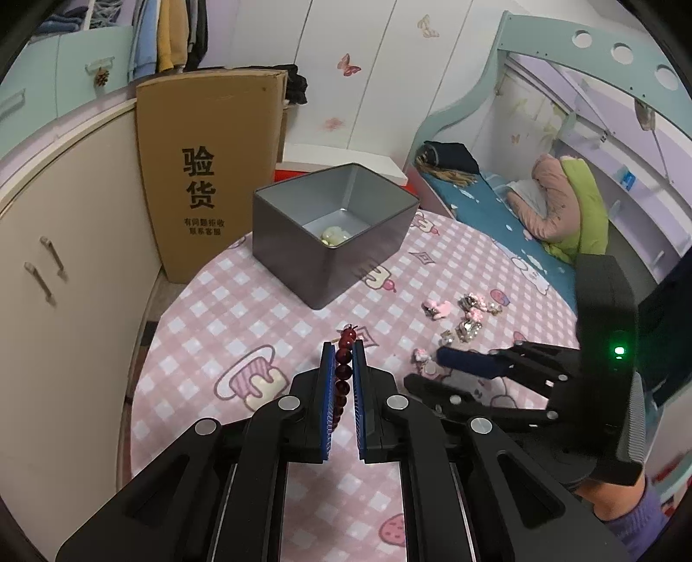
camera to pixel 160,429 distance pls 13 centimeters
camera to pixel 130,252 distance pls 68 centimeters
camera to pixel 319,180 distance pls 26 centimeters
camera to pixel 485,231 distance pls 104 centimeters
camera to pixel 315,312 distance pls 22 centimeters
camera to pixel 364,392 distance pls 8 centimeters
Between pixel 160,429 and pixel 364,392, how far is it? 14 centimeters
